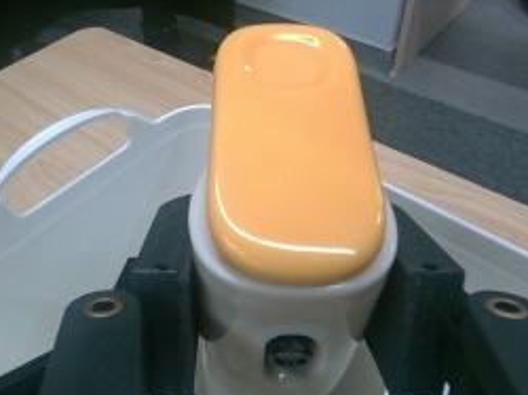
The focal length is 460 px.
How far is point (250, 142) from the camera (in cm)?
7.8
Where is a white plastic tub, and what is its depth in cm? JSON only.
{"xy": [47, 254], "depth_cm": 23.1}
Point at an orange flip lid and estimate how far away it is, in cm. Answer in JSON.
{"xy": [296, 220], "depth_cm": 7.0}
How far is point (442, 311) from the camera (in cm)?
7.4
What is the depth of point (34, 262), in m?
0.23
